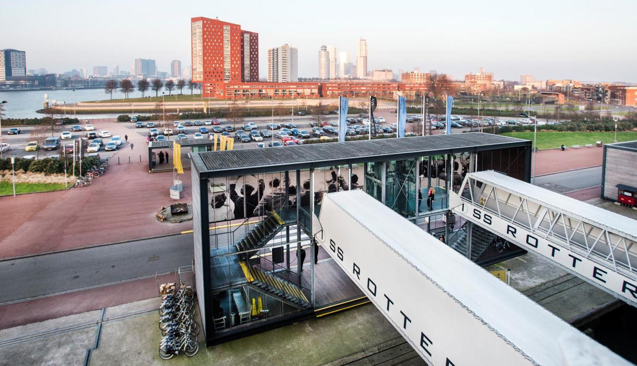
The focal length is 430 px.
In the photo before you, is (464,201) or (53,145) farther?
(53,145)

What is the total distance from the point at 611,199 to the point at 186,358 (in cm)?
2806

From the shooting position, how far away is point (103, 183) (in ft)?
104

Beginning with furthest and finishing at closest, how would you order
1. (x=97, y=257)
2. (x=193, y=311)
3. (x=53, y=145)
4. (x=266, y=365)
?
(x=53, y=145) → (x=97, y=257) → (x=193, y=311) → (x=266, y=365)

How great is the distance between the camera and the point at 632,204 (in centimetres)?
2616

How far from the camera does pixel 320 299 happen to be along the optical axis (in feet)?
47.5

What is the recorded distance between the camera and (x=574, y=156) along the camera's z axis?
42.4 meters

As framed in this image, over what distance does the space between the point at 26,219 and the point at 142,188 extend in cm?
791

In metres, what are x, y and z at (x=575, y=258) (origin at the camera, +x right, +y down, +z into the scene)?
(7.44, 2.18, 12.22)

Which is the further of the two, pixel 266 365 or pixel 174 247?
pixel 174 247

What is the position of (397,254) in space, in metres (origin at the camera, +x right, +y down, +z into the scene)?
(1.61, 1.46, 8.70)

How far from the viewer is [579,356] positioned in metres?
4.91

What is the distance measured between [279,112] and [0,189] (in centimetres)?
5304

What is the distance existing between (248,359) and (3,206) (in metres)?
22.7

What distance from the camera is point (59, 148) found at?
46.6 meters

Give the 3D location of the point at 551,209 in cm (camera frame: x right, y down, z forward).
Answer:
(722, 82, 1310)

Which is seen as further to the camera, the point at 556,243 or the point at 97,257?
the point at 97,257

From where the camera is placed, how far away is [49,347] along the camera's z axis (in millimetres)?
12418

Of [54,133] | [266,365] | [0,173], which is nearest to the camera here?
[266,365]

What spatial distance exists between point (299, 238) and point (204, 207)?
3442 mm

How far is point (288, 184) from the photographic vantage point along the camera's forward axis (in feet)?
46.9

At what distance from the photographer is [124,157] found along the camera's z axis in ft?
137

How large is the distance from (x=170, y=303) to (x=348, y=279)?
20.4 ft
